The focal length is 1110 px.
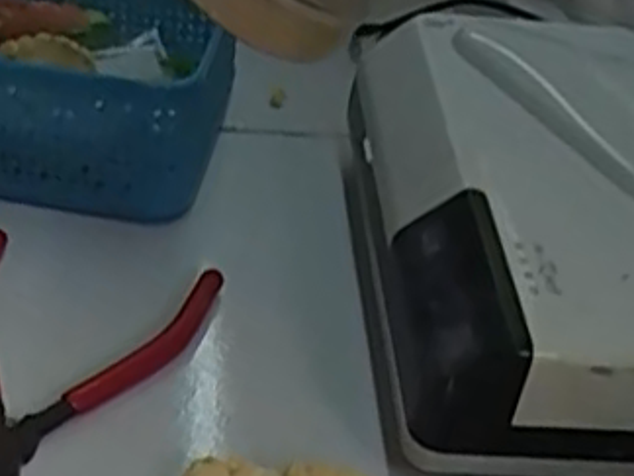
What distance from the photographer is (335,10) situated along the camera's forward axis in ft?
0.869

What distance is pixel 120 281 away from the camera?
412 millimetres

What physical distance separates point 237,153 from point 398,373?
0.598 feet

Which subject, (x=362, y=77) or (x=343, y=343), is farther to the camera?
(x=343, y=343)

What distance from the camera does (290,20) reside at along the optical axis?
0.847ft

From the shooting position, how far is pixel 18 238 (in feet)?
1.360

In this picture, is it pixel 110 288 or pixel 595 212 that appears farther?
pixel 110 288

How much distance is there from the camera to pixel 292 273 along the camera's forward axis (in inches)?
18.72

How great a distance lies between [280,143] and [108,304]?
11.5cm

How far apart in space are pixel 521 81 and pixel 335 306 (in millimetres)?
131

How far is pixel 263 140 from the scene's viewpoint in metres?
0.483

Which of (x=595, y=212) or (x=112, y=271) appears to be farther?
(x=112, y=271)

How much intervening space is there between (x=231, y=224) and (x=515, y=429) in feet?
0.677

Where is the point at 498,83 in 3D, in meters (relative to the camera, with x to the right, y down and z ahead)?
(0.062, -0.053, 0.387)

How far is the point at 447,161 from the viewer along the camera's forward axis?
1.177 feet

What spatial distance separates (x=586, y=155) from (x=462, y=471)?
11.1 cm

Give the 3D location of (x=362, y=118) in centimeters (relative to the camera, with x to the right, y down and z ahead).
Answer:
(1.7, -4.4, 41.1)

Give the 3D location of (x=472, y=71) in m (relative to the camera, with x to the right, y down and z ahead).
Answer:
(0.054, -0.058, 0.389)

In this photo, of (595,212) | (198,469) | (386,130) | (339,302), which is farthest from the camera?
(339,302)

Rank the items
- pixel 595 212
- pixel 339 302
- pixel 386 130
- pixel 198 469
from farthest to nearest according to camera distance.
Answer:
1. pixel 339 302
2. pixel 386 130
3. pixel 595 212
4. pixel 198 469

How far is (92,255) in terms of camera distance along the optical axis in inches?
16.26

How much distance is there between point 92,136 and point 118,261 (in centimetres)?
5.0

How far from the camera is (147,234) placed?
41.5cm
